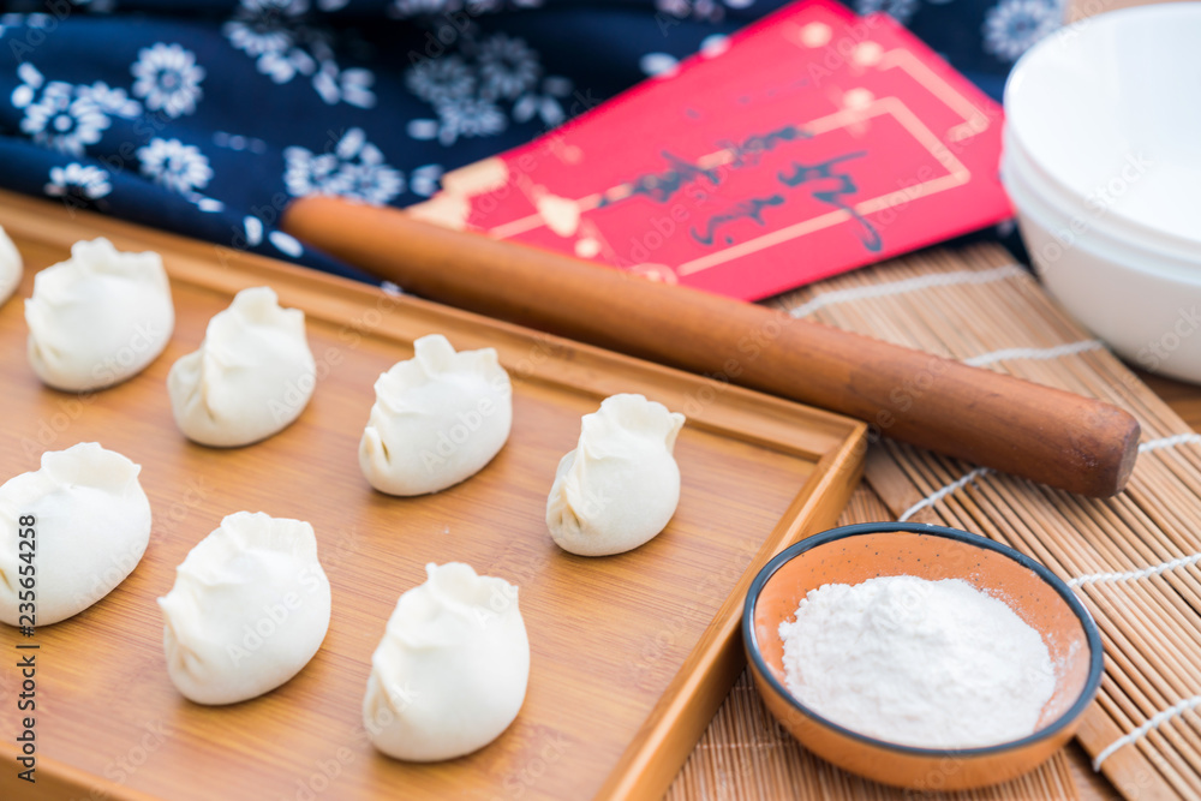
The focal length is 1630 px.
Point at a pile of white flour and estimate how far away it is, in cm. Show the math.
Location: (916, 662)
Edge pixels: (782, 638), (1053, 686)
Apparent size = √((1053 − 782)² + (686 − 638)²) = 275 px
True size ≈ 6.8 cm
Depth = focal length × true size / apparent size = 1630 × 6.8 / 275 = 40.3 cm
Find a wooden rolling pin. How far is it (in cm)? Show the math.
Location: (740, 346)
Edge pixels: (284, 220), (1136, 454)
Apparent size = √((1136 − 284)² + (454 − 220)²) = 884 px
True size ≈ 27.6 cm
Depth = focal length × true size / apparent size = 1630 × 27.6 / 884 = 50.9 cm
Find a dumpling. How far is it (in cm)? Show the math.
Location: (447, 668)
Edge pixels: (406, 759), (490, 577)
Apparent size = √((490 − 406)² + (759 − 577)²) = 200 px
True size ≈ 4.9 cm
Depth = focal length × true size / apparent size = 1630 × 4.9 / 200 = 39.9 cm
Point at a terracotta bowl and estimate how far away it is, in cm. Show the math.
Location: (922, 563)
Edge pixels: (745, 607), (1098, 683)
Apparent size = √((1098 − 745)² + (683 − 607)²) = 361 px
True size ≈ 9.2 cm
Depth = focal length × true size / apparent size = 1630 × 9.2 / 361 = 41.5 cm
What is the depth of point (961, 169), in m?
0.606
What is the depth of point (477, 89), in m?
0.699
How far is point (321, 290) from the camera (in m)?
0.552
